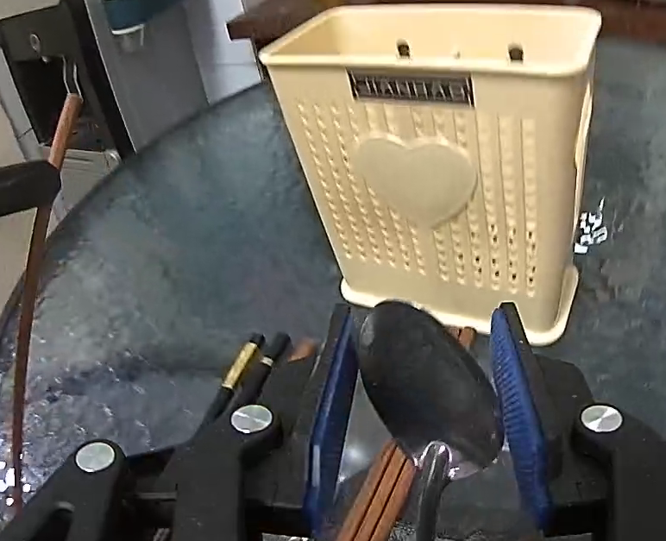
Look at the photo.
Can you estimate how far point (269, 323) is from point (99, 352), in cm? 12.6
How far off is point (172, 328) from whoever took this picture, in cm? 34.4
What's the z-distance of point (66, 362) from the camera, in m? 0.339
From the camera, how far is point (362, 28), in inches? 10.3
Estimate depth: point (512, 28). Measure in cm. 22.0
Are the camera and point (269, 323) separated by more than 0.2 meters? Yes
